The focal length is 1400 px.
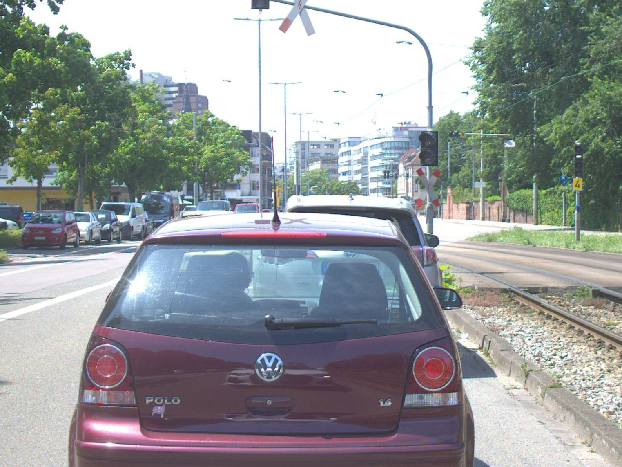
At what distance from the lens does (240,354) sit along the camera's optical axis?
525 centimetres

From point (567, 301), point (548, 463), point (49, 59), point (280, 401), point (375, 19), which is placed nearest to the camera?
point (280, 401)

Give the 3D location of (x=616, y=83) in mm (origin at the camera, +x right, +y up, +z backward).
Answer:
(14620, 7131, -66800)

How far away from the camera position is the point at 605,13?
7595 centimetres

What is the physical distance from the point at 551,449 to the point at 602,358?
551cm

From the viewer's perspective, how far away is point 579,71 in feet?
233

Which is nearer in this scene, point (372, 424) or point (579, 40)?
point (372, 424)

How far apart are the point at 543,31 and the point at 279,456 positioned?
6792 cm

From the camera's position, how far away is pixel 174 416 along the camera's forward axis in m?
5.21

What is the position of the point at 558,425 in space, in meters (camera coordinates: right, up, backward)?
(1.81, -1.39, -10.23)

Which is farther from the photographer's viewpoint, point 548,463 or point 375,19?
point 375,19

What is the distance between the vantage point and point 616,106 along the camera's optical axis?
67.6 m

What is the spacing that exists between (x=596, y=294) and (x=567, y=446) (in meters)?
15.0

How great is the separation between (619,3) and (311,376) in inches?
2702

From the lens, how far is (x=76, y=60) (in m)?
51.3

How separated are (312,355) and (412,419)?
1.49 feet

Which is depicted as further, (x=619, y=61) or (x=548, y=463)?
(x=619, y=61)

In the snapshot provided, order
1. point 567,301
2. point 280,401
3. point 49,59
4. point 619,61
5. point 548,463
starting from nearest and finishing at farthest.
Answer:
1. point 280,401
2. point 548,463
3. point 567,301
4. point 49,59
5. point 619,61

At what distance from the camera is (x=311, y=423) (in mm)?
5149

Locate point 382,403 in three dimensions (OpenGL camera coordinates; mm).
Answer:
(267, -628, -5202)

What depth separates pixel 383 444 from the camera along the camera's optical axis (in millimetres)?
5206

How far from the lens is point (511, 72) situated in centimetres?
7535

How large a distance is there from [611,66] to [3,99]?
32753mm
